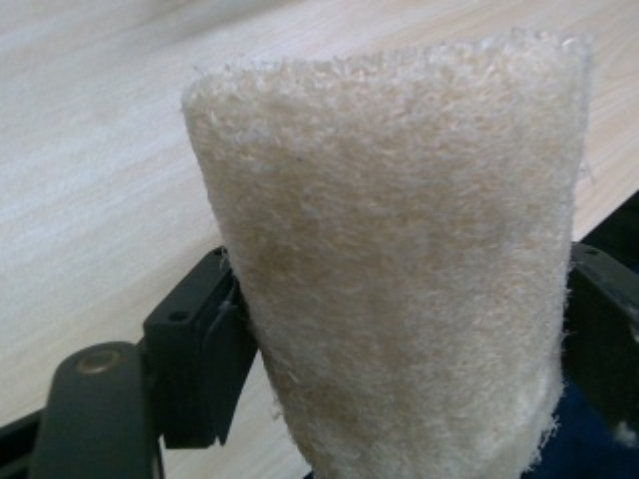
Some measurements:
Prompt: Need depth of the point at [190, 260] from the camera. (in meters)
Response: Roughly 0.178 meters.

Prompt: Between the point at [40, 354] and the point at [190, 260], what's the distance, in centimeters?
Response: Roughly 6.0 centimeters.

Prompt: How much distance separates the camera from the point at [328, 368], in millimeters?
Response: Roughly 69 millimeters.

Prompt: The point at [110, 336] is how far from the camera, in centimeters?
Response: Roughly 17.1 centimeters.

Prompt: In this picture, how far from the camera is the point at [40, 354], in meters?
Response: Roughly 0.165 meters.

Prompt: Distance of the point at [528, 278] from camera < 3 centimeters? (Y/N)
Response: N.

